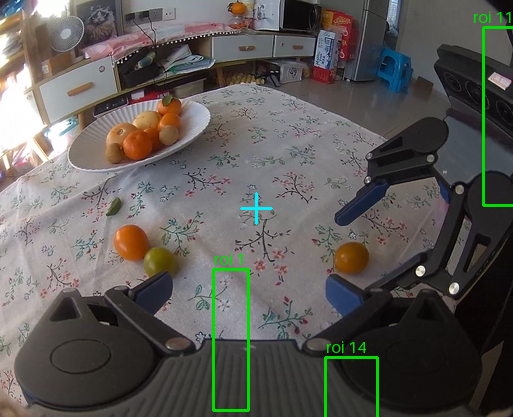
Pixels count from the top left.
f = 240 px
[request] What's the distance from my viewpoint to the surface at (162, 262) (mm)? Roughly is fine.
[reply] Approximately 183 millimetres
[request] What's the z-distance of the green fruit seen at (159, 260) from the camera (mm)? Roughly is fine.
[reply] Approximately 182 millimetres
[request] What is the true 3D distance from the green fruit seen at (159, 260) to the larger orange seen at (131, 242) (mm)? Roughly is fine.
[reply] Approximately 35 millimetres
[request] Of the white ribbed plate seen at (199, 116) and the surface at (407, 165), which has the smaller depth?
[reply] The surface at (407, 165)
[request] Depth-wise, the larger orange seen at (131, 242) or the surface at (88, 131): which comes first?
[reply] The larger orange seen at (131, 242)
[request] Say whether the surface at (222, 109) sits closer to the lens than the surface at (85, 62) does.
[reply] Yes
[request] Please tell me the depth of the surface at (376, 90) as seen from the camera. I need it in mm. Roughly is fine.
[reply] Approximately 1773 millimetres
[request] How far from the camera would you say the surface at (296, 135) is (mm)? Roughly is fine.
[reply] Approximately 354 millimetres
